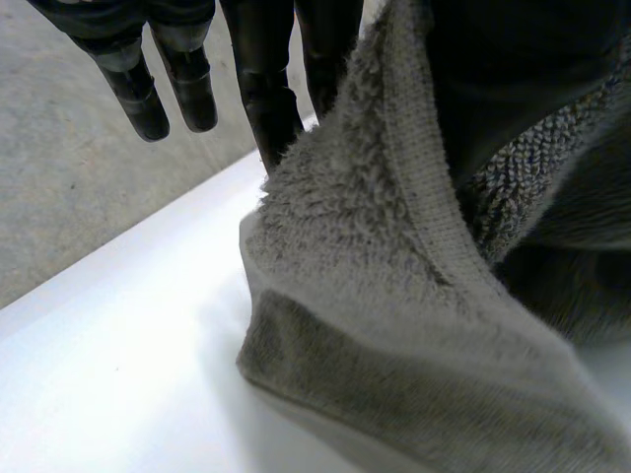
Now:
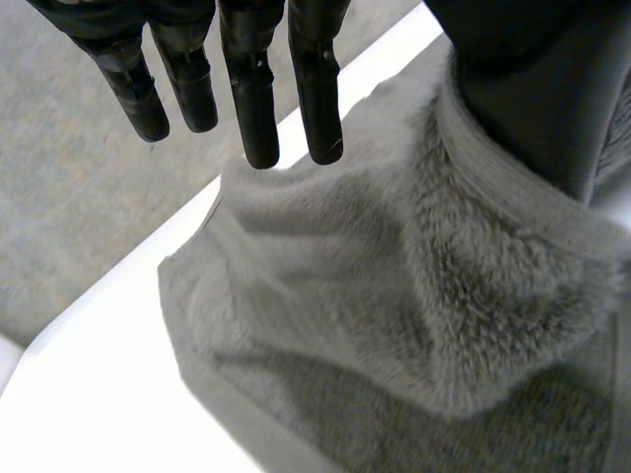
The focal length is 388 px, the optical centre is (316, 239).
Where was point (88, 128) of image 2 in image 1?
[0, 158]
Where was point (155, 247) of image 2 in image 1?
[59, 294]
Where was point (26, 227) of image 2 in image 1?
out of view
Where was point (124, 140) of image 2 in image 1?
[42, 175]
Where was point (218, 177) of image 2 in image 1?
[141, 223]
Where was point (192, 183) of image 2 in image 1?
[112, 226]
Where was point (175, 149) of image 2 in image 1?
[99, 190]
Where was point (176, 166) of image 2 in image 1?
[97, 207]
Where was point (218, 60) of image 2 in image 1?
hidden
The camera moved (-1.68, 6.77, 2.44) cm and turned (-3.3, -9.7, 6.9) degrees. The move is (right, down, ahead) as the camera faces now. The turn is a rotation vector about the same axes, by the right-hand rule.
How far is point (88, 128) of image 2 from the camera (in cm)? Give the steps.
Match in image 1: (0, 158)
Lens distortion: small
With the camera's turn undone = (0, 158) rotated by (3.3, 9.7, -6.9) degrees = (87, 176)
Parallax in y = 176 − 128 = 48 px
Pixels from centre = 176 − 239 = -63 px
Depth = (focal length × move down − pixels from centre × move ahead) / parallax = (388 × 6.77 − (-63) × 2.44) / 48 = (2626.76 − (-153.72)) / 48 = 2780.48 / 48 = 57.9 cm
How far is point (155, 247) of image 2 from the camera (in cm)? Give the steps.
Match in image 1: (59, 294)
Lens distortion: small
With the camera's turn undone = (59, 294) rotated by (3.3, 9.7, -6.9) degrees = (152, 291)
Parallax in y = 291 − 247 = 44 px
Pixels from centre = 291 − 239 = 52 px
Depth = (focal length × move down − pixels from centre × move ahead) / parallax = (388 × 6.77 − 52 × 2.44) / 44 = (2626.76 − 126.88) / 44 = 2499.88 / 44 = 56.8 cm
